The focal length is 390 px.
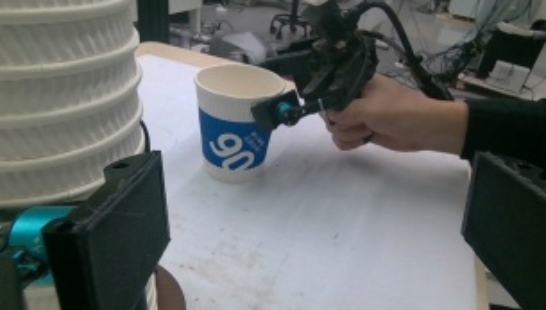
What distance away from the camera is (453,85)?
8.633ft

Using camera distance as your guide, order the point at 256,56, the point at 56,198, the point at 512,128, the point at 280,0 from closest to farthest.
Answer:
the point at 56,198, the point at 512,128, the point at 256,56, the point at 280,0

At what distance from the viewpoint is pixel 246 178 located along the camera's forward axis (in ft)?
1.22

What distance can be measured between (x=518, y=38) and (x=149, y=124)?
2.56m

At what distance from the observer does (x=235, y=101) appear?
316mm

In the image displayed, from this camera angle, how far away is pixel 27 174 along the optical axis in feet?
0.40

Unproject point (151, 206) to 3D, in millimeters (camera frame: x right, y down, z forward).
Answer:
(-29, 12, 93)

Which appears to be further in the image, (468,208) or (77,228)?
(468,208)

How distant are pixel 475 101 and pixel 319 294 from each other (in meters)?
0.25

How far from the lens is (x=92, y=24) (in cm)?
11.6

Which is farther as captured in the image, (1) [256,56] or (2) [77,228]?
(1) [256,56]

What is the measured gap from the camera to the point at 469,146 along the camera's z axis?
365 millimetres

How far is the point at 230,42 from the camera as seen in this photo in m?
2.09

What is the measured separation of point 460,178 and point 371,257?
0.19 metres

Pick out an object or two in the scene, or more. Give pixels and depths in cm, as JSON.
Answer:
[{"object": "cup", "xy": [237, 128], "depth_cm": 33.2}]

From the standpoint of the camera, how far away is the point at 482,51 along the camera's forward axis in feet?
8.51

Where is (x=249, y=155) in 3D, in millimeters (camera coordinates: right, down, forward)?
(-21, 0, 353)
